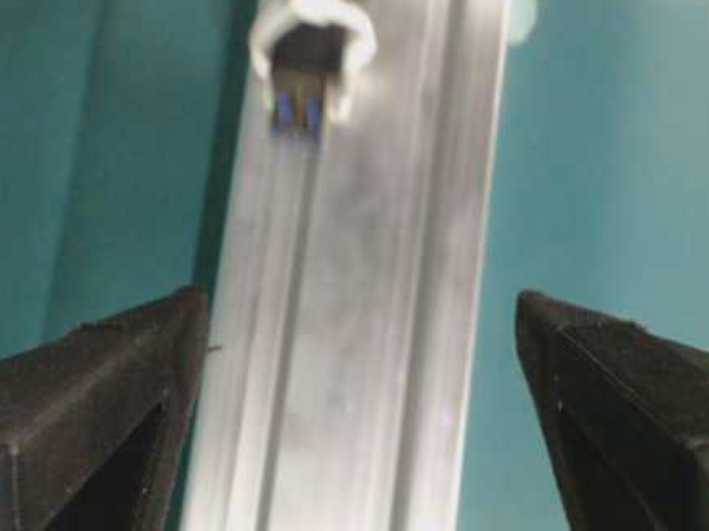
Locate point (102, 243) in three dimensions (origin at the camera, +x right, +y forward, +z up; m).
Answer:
(-0.061, 0.258, 0.005)

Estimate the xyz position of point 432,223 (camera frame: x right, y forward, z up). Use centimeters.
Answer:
(1.9, 25.4, 1.0)

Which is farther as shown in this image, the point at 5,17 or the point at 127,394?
the point at 5,17

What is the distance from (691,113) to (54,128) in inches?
6.44

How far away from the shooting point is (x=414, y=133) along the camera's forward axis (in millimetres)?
256

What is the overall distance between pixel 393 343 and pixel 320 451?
0.031 metres

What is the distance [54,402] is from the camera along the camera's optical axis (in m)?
0.099

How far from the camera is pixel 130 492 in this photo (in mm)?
131

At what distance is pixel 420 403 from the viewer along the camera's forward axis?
0.248m

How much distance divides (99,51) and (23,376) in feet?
0.574

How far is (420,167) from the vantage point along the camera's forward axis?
10.05 inches

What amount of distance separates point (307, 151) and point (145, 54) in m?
0.050

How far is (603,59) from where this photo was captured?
10.78 inches

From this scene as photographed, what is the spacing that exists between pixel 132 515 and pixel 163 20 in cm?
16.7

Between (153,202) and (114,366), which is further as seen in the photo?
(153,202)

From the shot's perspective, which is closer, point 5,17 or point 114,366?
point 114,366

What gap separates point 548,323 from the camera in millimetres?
133

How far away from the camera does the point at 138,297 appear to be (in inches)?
10.09

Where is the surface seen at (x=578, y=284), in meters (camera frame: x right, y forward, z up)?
(0.057, 0.264, -0.005)

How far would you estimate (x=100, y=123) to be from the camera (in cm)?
26.2

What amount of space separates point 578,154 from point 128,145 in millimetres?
114
